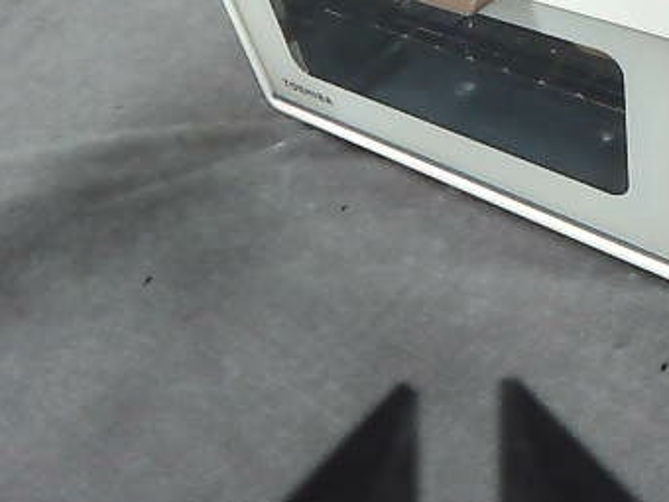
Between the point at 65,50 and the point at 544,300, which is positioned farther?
the point at 65,50

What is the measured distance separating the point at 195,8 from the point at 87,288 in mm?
276

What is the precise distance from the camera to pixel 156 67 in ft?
2.25

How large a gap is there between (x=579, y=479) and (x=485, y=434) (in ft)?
1.12

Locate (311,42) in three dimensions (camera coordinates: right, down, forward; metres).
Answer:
(-0.014, -0.126, 0.537)

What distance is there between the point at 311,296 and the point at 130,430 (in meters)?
0.12

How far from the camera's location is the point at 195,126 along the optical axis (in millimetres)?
631

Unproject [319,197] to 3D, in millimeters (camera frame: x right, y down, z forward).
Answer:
(-9, -33, 556)

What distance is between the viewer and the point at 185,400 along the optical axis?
48.6cm

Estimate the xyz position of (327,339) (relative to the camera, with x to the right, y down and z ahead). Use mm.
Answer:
(-3, 48, 486)

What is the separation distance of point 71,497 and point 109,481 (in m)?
0.02

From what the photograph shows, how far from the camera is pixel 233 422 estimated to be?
47.0 cm

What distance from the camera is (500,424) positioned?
42.5cm

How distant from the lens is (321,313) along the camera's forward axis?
19.61 inches

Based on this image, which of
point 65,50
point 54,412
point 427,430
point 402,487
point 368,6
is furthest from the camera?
point 65,50

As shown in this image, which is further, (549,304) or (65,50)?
(65,50)

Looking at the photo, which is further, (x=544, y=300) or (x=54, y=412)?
(x=54, y=412)

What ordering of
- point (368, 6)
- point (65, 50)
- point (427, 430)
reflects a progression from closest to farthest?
point (427, 430), point (368, 6), point (65, 50)

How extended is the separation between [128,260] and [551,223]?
0.26 metres

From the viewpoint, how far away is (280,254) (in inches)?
21.04

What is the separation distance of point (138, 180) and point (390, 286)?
206 millimetres

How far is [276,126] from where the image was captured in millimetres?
609

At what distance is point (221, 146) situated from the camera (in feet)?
2.00
